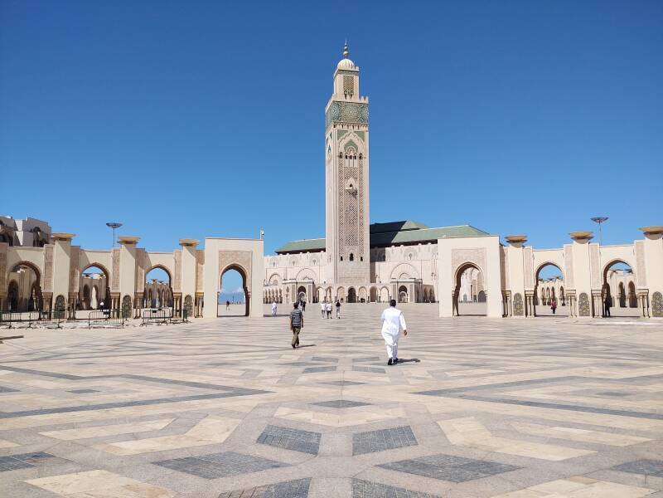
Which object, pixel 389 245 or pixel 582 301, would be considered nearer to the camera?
pixel 582 301

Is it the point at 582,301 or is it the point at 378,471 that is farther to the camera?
the point at 582,301

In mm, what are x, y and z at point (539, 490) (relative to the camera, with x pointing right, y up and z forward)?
(1147, -1335, 2787)

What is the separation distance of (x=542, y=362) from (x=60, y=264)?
927 inches

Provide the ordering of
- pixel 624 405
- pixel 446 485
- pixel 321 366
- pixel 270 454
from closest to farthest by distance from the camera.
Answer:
pixel 446 485 < pixel 270 454 < pixel 624 405 < pixel 321 366

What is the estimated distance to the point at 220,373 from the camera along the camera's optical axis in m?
7.18

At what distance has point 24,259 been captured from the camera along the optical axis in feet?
81.7

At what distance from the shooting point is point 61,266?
81.2 feet

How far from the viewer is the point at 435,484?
2914 mm

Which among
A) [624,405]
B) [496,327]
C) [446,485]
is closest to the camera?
[446,485]

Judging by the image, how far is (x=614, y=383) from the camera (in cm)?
611

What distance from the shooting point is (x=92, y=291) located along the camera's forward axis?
4644 centimetres

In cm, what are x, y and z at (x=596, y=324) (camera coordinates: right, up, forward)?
(1014, -290, 1931)

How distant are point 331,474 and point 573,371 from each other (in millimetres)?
5339

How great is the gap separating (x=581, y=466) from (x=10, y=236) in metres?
48.1

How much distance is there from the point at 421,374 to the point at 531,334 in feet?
30.2

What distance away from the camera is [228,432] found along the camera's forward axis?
398cm

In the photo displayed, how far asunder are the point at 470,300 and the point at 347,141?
27841 millimetres

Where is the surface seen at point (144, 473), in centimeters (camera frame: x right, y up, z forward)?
(-115, -138, 311)

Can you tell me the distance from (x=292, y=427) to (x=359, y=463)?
3.32 feet

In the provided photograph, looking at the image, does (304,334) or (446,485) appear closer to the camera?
(446,485)

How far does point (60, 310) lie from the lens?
23.0m

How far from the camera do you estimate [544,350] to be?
10047mm
